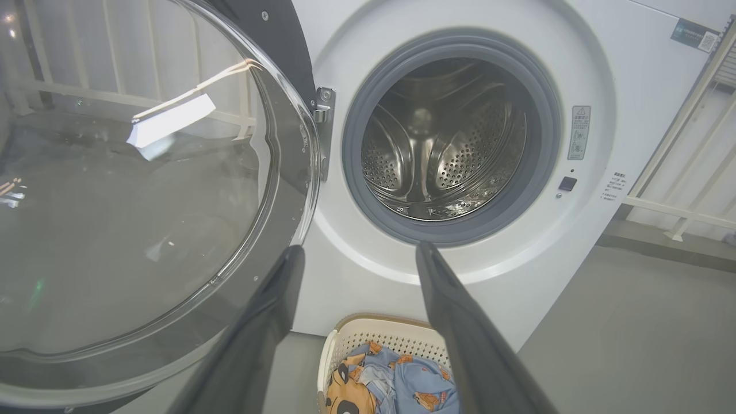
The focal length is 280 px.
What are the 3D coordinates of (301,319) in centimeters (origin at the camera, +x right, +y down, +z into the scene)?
(-12.9, 25.4, 58.8)

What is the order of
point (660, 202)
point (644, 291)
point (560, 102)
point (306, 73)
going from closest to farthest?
point (306, 73), point (560, 102), point (644, 291), point (660, 202)

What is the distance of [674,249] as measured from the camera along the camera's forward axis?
46.65 inches

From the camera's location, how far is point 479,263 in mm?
520

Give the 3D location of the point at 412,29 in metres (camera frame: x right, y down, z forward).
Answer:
(0.060, -0.208, 0.355)

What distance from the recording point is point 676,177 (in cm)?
115.2

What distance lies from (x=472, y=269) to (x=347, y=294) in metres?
0.24

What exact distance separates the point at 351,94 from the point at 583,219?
0.41 meters

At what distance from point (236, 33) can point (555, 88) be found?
1.285 ft

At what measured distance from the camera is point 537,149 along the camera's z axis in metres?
0.43

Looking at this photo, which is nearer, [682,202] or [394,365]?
[394,365]

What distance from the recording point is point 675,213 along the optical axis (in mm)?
1175

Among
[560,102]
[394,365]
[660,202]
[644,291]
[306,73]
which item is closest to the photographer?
[306,73]

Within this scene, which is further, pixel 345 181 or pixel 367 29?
pixel 345 181

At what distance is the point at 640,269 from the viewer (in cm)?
112.4

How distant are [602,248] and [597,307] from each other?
0.48 meters

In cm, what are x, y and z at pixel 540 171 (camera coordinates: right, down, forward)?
(26.8, -3.9, 43.4)

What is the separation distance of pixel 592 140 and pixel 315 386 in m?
0.63

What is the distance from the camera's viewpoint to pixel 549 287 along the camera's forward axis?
1.697 feet

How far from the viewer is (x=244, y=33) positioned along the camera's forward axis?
8.80 inches

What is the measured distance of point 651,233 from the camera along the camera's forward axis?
127.0cm

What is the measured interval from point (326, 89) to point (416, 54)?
0.12m
